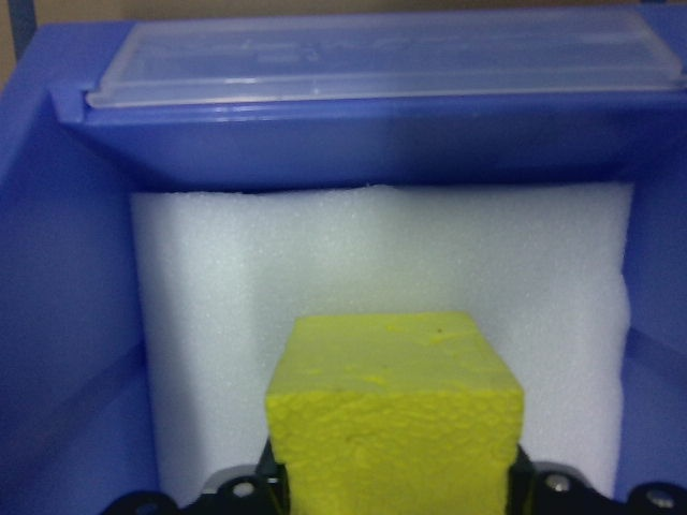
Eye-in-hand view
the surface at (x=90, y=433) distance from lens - 5.7 inches
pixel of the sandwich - not in the image
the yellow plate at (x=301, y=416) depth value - no yellow plate in view
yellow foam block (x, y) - (x=394, y=413)
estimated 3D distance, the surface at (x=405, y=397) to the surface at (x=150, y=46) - 4.7 inches
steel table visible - no
